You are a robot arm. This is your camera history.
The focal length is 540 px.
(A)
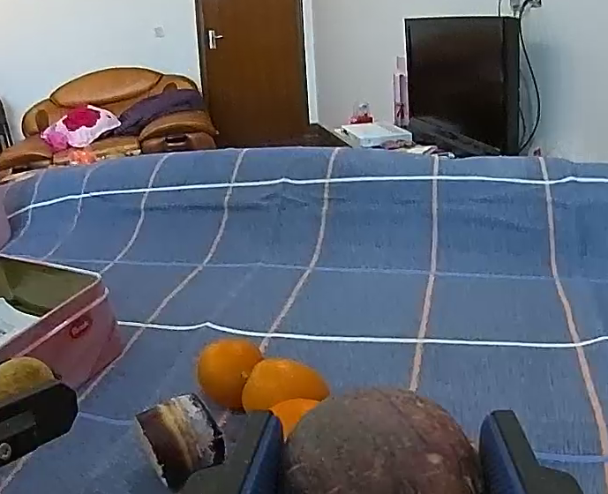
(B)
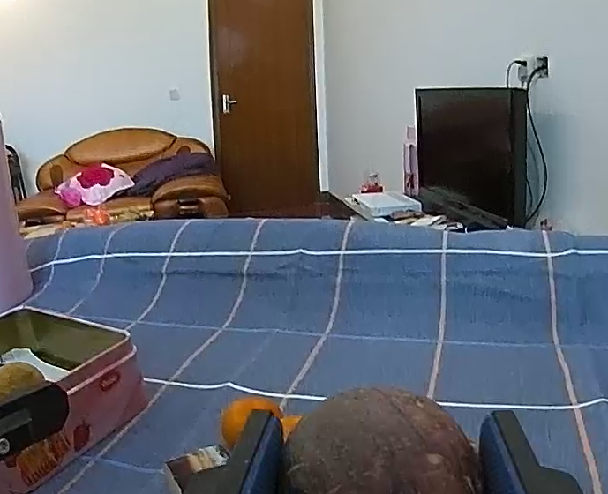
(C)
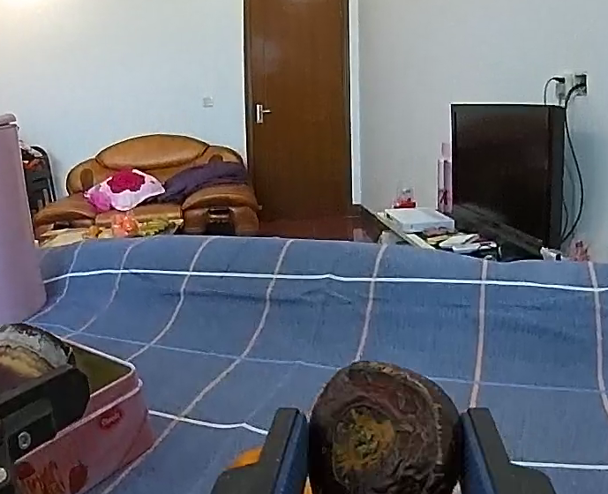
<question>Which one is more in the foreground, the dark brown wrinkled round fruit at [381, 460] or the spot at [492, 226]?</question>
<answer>the dark brown wrinkled round fruit at [381, 460]</answer>
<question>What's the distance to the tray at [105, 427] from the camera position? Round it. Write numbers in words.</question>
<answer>twenty-seven centimetres</answer>
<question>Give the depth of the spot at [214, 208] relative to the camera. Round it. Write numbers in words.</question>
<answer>three hundred forty-seven centimetres</answer>
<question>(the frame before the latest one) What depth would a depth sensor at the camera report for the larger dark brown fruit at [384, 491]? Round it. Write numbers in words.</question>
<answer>nine centimetres</answer>
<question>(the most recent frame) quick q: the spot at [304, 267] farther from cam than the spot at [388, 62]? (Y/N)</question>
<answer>N</answer>
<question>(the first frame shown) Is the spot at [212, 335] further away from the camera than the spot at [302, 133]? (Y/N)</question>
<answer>N</answer>
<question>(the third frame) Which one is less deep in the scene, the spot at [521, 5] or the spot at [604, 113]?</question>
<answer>the spot at [604, 113]</answer>
